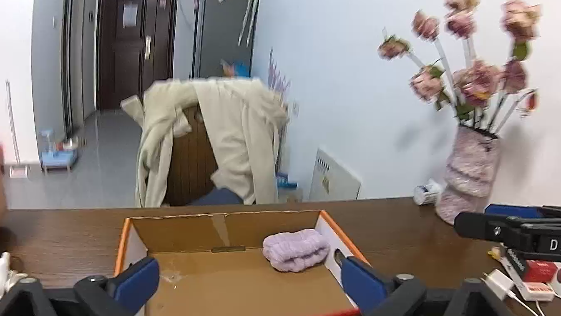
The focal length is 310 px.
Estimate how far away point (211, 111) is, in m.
1.07
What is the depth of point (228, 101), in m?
1.08
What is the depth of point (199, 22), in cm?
259.3
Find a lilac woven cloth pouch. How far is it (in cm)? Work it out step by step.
Pixel: (300, 251)
Opposite edges: (264, 256), (329, 247)
Apparent span = sqrt((329 - 264)^2 + (256 - 247)^2) = 66 px
Physical span: about 10.6 cm
Depth = focal length * physical span / apparent span = 310 * 10.6 / 66 = 49.8 cm
